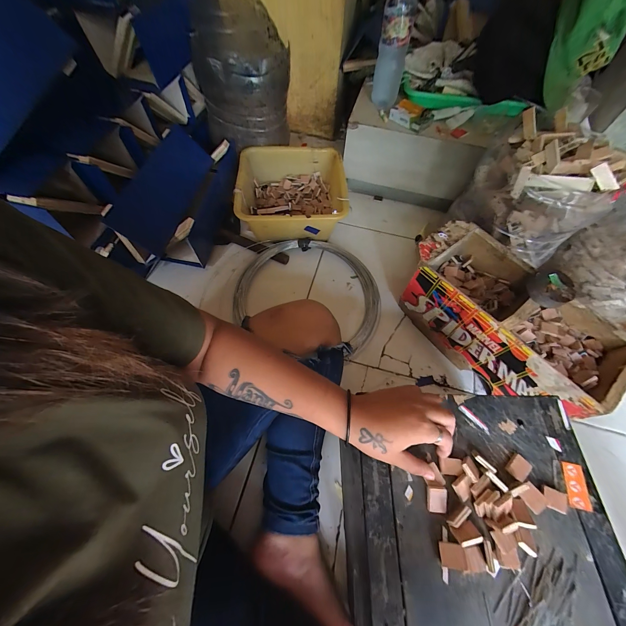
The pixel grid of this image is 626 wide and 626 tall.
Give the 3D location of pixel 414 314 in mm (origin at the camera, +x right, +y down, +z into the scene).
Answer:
(231, 4, 603)

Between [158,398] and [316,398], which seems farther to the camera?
[316,398]

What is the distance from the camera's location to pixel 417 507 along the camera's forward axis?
0.970 ft

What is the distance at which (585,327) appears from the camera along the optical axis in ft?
1.557

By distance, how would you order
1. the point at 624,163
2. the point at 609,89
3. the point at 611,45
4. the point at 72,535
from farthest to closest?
the point at 609,89 → the point at 611,45 → the point at 624,163 → the point at 72,535

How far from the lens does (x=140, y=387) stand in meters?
0.186

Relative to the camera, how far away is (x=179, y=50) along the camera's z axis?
67.9 cm

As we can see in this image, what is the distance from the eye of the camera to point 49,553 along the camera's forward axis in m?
0.132

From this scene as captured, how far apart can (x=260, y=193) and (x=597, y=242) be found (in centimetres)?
77.7

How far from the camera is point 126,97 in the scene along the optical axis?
0.581 m

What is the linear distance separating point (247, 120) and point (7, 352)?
721 millimetres

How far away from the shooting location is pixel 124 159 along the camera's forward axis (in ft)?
1.899

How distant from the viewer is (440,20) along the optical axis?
35.26 inches

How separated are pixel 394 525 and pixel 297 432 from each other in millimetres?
186

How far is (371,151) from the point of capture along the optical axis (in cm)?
67.7

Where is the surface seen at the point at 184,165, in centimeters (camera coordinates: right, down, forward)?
(-33.0, -37.7, 67.4)

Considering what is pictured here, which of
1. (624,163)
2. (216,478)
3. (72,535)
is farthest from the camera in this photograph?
(624,163)

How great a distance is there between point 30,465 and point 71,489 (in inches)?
0.97

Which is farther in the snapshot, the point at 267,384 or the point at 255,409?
the point at 255,409

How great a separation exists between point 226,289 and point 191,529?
1.725 ft

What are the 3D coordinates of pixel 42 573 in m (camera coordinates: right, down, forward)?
(-0.129, 0.125, 0.126)

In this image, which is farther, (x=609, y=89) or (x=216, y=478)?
(x=609, y=89)

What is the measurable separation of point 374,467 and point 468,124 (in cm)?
80.9
